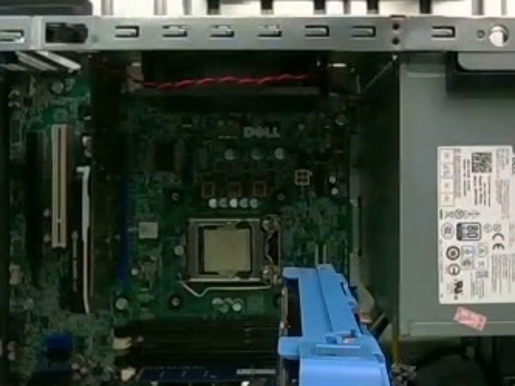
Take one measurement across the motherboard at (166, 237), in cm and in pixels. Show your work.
Actual size: about 24.2 cm
Edge pixels: (12, 237), (352, 239)
Apparent size = sqrt((352 - 12)^2 + (239 - 237)^2) = 340 px
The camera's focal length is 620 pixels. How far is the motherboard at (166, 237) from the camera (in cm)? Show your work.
Depth = focal length * actual size / apparent size = 620 * 24.2 / 340 = 44.1 cm
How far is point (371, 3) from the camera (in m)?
0.462
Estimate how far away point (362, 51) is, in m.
0.291
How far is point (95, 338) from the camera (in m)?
0.434
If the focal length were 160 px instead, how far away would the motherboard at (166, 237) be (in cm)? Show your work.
Depth = focal length * actual size / apparent size = 160 * 24.2 / 340 = 11.4 cm
